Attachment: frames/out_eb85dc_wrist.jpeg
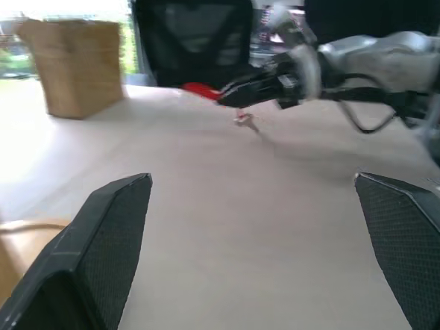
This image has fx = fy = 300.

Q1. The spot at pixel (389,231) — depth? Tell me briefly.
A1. About 7.9 centimetres from the camera.

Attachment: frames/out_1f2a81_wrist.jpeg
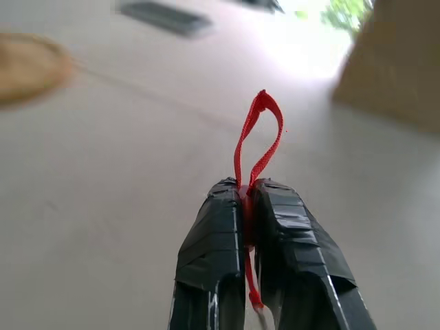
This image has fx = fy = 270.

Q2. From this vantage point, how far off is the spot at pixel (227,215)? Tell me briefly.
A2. It's about 6.8 centimetres away.

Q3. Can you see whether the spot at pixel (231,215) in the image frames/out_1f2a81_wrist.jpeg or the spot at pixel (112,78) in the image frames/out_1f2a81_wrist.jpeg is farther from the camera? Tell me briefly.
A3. The spot at pixel (112,78) in the image frames/out_1f2a81_wrist.jpeg is the more distant one.

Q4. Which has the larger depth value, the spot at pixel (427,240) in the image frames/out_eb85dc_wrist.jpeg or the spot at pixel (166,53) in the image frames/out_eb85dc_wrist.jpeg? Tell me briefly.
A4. The more distant is the spot at pixel (166,53) in the image frames/out_eb85dc_wrist.jpeg.

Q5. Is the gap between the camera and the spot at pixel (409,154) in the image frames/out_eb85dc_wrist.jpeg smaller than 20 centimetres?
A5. no

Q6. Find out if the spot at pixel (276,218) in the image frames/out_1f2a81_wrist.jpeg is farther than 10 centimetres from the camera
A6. no

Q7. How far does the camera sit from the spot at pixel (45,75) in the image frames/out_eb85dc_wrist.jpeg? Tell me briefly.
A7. I'd estimate 47.8 centimetres.

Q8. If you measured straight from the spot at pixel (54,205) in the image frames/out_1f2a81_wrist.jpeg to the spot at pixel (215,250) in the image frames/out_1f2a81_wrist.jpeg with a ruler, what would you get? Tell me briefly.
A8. Around 14.0 centimetres, point to point.

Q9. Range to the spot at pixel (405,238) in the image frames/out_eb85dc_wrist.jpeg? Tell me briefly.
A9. The depth is 7.1 centimetres.

